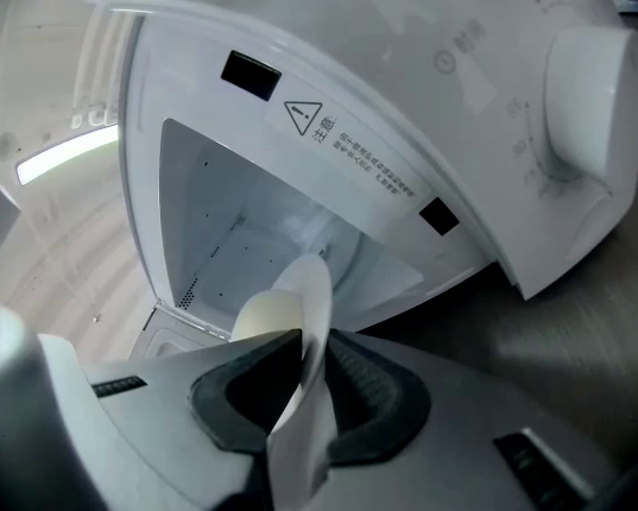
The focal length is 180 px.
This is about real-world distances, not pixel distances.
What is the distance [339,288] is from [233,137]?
17.4cm

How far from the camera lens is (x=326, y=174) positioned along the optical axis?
70 mm

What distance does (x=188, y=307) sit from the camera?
0.823ft

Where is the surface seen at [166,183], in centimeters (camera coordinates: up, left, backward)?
(4.5, 9.8, -8.9)

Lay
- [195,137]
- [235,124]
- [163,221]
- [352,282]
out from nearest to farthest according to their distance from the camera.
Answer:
[235,124]
[195,137]
[163,221]
[352,282]

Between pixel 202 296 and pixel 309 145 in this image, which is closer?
pixel 309 145

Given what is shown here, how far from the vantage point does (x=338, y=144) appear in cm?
6.0

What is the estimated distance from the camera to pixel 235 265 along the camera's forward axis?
34.9 cm

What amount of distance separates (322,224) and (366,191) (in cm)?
28.3

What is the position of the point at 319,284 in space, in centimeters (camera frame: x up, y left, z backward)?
(-1.9, 0.0, -11.7)

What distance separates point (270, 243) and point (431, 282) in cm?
37.3

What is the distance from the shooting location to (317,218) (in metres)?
0.395

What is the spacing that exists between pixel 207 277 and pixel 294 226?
23.0cm

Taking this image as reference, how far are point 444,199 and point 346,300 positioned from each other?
0.136m

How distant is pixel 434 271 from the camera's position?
105mm

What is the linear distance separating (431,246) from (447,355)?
0.091 m

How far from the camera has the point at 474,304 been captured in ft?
0.360

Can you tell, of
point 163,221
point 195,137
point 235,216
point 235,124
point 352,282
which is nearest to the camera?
point 235,124

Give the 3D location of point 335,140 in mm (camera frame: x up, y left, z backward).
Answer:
(43, -6, -59)

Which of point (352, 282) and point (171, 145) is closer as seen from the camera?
point (171, 145)

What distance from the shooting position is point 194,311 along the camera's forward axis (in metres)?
0.253

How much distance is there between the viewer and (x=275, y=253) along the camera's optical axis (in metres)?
0.420

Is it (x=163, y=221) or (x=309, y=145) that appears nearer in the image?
(x=309, y=145)
